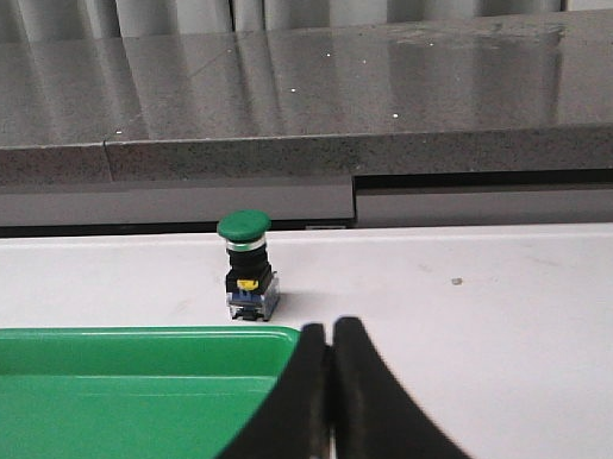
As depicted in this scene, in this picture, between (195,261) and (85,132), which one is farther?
(85,132)

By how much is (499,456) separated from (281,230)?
31.5 cm

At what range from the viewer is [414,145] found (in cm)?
50.4

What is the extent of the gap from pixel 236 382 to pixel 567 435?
0.200 m

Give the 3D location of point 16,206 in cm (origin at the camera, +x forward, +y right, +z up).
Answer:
(58.6, -28.3, 2.3)

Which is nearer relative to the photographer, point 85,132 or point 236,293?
point 236,293

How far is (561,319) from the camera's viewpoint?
0.415 metres

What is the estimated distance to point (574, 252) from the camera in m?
0.491

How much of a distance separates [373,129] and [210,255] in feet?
0.615

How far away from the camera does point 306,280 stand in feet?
1.604

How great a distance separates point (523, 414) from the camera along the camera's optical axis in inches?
13.54

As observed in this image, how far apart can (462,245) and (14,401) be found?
361mm

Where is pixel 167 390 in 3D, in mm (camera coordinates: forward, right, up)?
(388, -90, -104)

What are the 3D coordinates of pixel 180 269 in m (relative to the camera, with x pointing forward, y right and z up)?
(0.522, -0.111, -0.035)

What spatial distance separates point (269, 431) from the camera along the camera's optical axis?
0.253 ft

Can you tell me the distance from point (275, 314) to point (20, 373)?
17.7 cm

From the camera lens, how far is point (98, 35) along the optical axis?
104.0 cm

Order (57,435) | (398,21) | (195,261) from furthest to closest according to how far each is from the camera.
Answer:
(398,21)
(195,261)
(57,435)

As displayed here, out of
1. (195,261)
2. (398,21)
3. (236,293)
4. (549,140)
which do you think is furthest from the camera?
(398,21)

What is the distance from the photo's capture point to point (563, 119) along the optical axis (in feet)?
1.631

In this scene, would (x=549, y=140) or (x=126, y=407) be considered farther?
(x=549, y=140)

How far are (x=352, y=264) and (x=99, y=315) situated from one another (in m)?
0.208

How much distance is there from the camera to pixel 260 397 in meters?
0.374
